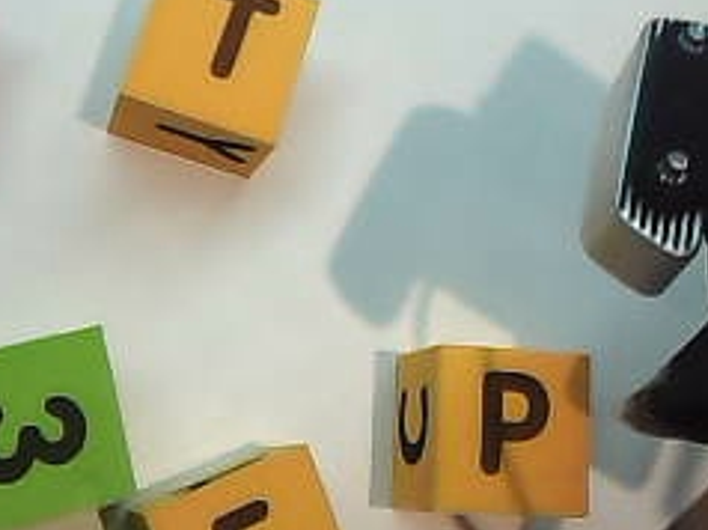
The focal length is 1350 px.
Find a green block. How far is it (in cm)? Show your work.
Pixel: (25, 430)
Edge pixels: (4, 350), (44, 518)
Span in the image = sqrt((44 - 4)^2 + (518 - 350)^2) = 173 px
Physical span ≈ 4.7 cm
Distance from the camera = focal length * physical span / span in the image = 1350 * 4.7 / 173 = 36.7 cm
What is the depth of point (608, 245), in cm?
31.2
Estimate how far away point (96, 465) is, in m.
0.375
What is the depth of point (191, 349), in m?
0.440
